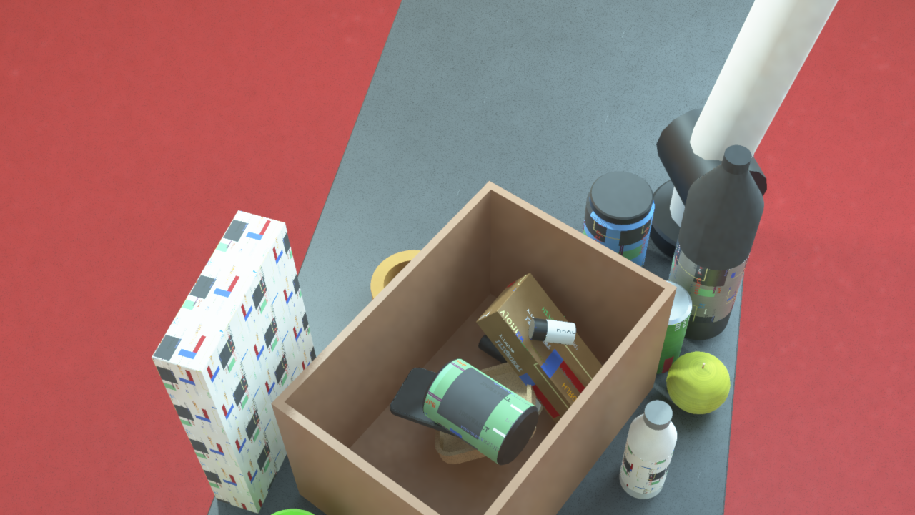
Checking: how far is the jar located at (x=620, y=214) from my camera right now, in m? 1.40 meters
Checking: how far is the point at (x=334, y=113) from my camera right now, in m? 2.96 meters
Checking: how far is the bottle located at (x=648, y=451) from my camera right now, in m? 1.23 meters
